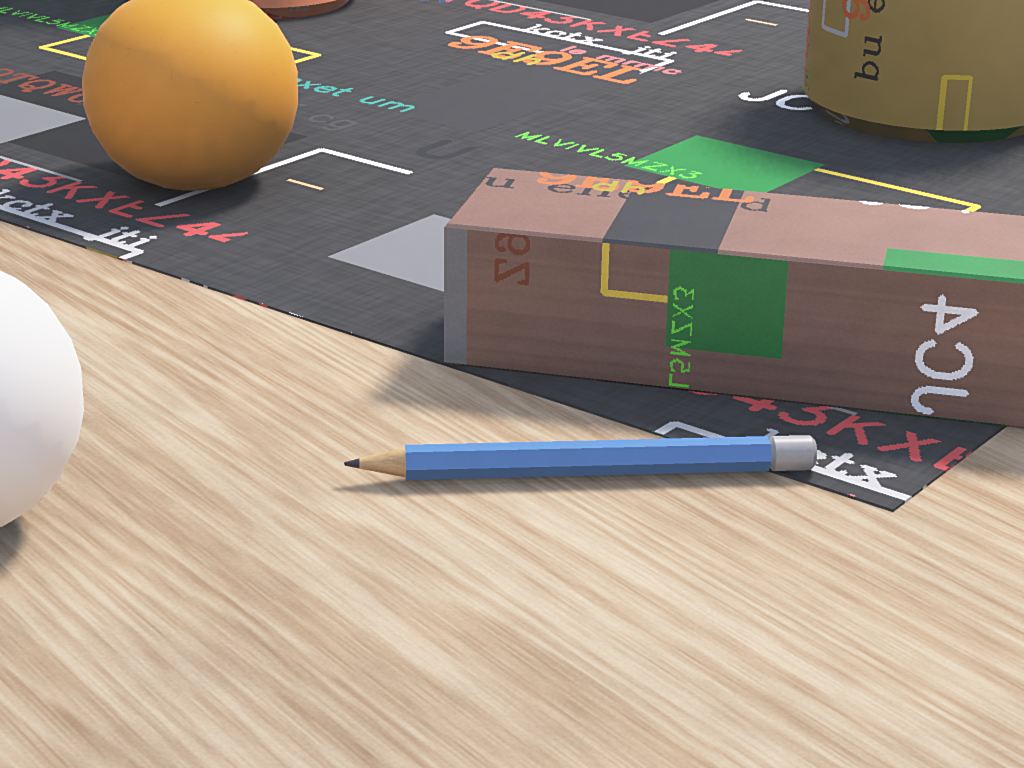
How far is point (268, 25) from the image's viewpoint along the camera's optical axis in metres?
0.605

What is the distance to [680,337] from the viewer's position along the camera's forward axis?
1.592 feet

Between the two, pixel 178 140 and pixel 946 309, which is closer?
pixel 946 309

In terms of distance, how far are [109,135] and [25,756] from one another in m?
0.285

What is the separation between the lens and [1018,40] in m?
0.660

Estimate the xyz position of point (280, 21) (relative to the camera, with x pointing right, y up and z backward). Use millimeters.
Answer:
(-90, 142, -810)

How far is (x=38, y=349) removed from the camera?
1.313 ft

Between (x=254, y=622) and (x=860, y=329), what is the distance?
16.3 cm

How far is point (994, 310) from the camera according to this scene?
0.465 meters

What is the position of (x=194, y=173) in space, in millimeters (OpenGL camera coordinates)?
(-92, 61, -600)

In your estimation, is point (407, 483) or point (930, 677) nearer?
point (930, 677)

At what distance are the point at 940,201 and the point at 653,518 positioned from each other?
229mm

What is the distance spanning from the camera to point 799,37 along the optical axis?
800 mm

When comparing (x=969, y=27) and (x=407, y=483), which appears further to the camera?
(x=969, y=27)

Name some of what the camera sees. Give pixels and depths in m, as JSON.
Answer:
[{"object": "pencil", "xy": [594, 457], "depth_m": 0.445}]

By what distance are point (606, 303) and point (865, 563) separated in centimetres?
10.2

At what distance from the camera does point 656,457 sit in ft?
1.464

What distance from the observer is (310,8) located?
813mm
